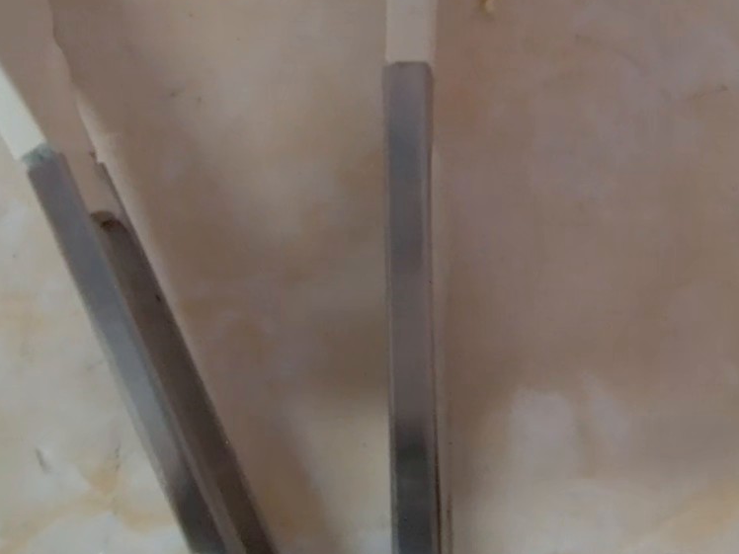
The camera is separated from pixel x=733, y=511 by 12.7 centimetres.
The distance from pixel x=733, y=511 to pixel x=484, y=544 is 4.6 centimetres.
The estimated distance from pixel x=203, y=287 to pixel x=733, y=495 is 10.6 centimetres.
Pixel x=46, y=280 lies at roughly 13.4 centimetres from the camera.
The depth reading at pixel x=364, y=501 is 13.0 centimetres.
